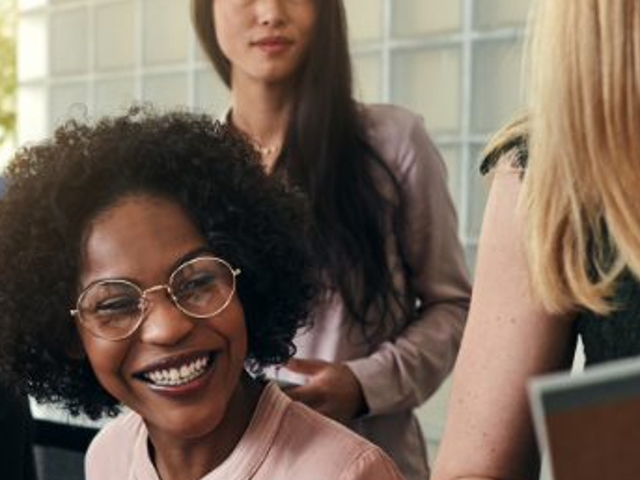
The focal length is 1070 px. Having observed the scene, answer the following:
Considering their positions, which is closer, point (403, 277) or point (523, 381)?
point (523, 381)

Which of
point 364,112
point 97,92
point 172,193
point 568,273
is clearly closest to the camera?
point 568,273

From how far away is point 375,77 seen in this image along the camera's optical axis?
9.06ft

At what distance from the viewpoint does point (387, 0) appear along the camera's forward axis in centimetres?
272

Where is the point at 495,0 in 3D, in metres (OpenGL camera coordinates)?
(0.40, 0.55, -2.54)

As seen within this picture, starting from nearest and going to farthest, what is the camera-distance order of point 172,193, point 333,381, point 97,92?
point 172,193
point 333,381
point 97,92

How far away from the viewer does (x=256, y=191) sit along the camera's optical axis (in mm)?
1249

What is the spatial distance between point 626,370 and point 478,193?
2121mm

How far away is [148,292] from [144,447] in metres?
0.21

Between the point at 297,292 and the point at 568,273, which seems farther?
the point at 297,292

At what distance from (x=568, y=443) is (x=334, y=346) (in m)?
1.40

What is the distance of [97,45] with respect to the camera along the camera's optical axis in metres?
3.40

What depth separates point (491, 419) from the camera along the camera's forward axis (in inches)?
32.9

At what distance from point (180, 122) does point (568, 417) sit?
0.86m

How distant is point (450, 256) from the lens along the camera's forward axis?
1.92 metres

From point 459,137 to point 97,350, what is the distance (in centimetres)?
163

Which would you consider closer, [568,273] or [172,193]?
[568,273]

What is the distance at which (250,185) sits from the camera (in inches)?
49.1

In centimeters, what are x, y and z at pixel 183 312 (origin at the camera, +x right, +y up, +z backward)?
(-14, -8, -111)

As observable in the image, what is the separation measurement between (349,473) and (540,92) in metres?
0.42

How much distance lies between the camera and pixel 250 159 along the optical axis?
4.25 ft

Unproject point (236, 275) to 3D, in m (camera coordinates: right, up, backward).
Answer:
(-0.09, -0.04, -1.17)

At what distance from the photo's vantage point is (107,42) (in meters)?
3.37
